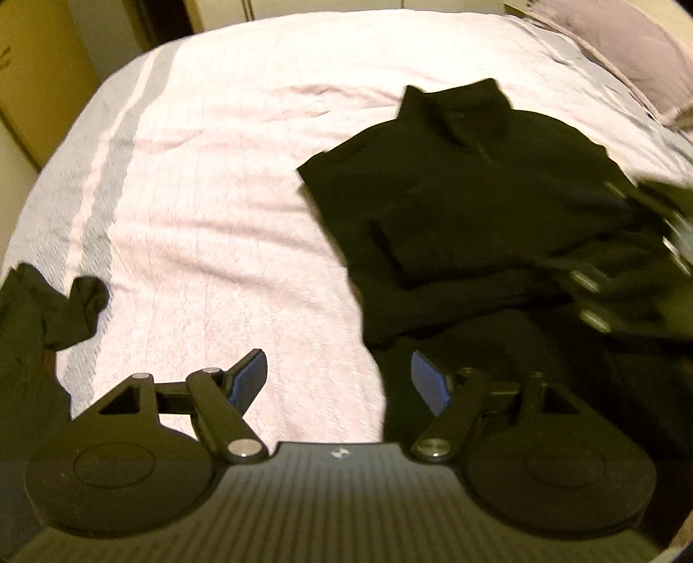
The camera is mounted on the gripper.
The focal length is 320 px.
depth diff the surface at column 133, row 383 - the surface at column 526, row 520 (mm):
45
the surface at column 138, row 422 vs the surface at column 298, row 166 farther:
surface at column 298, row 166
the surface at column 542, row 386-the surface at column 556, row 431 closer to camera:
surface at column 556, row 431
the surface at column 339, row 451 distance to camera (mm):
65
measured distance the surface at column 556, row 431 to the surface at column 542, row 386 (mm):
27
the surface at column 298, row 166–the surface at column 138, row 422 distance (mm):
352
